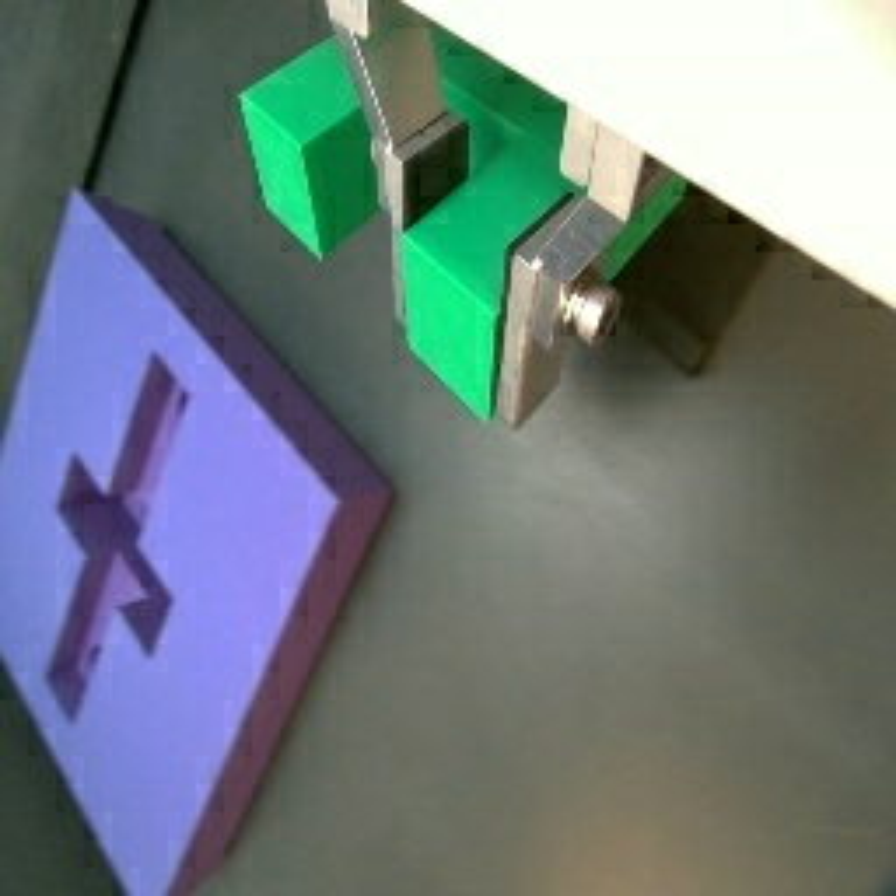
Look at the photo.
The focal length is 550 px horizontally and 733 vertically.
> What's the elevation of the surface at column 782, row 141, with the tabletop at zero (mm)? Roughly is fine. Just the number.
181
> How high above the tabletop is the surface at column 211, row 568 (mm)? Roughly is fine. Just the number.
53
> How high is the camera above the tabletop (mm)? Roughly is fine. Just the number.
257
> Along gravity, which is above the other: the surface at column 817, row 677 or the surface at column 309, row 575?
surface at column 309, row 575
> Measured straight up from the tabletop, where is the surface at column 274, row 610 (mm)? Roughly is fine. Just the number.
54
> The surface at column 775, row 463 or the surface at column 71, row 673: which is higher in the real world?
surface at column 71, row 673
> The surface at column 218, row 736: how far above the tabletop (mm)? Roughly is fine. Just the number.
53
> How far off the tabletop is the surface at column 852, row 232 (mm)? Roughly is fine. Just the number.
178
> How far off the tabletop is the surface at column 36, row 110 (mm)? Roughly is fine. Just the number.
34
